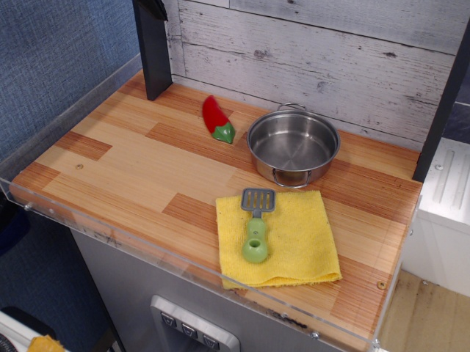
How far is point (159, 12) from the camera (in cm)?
40.1
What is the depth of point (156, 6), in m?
0.393
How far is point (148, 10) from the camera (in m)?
0.395
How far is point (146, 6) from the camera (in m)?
0.389
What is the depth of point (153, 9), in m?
0.395
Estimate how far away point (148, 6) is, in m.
0.390
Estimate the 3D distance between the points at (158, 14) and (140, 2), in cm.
2.2
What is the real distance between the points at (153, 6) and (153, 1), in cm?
0.6
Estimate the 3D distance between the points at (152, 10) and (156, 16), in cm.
0.8
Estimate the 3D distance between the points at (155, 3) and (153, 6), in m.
0.003
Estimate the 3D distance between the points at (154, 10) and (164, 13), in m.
0.013
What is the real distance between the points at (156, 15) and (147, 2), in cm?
1.8
